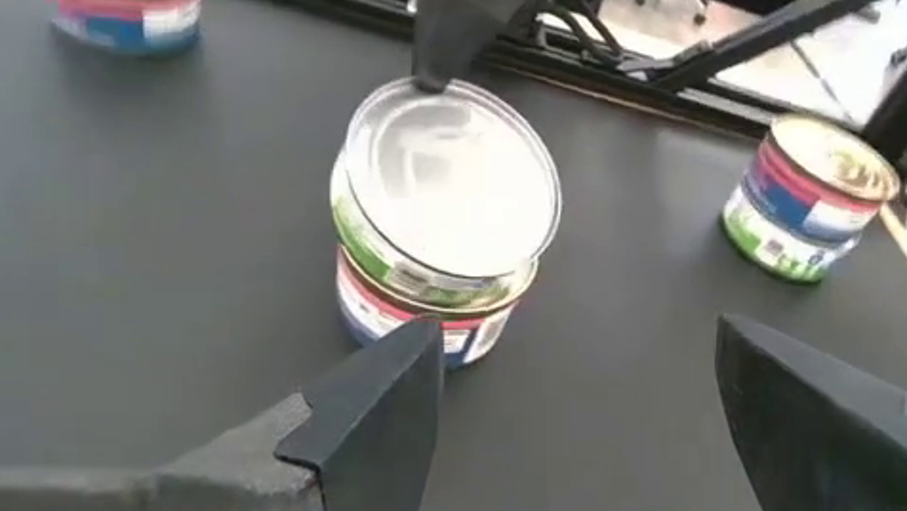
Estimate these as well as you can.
Which direction and how far sideways to align the fingertips with the pale-topped round metal tin at (446, 155)?
3.9cm left
How far does the green-labelled tin at (793, 258) sit to either side of the jaws?
16.0cm right
What distance along the pointing axis separates the jaws from the pale-topped round metal tin at (446, 155)?
13.7cm
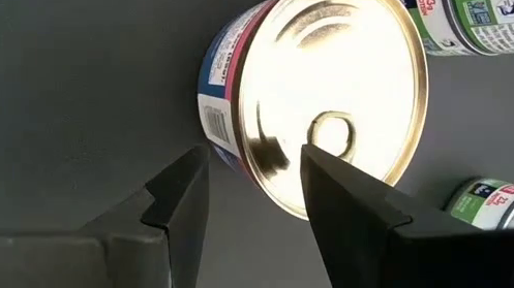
Which direction and how far sideways to align the fingertips with the green-labelled tuna tin at (491, 203)?
15.5cm right
What distance along the pointing axis separates the jaws from the green-labelled tuna tin at (491, 203)?
7.4cm
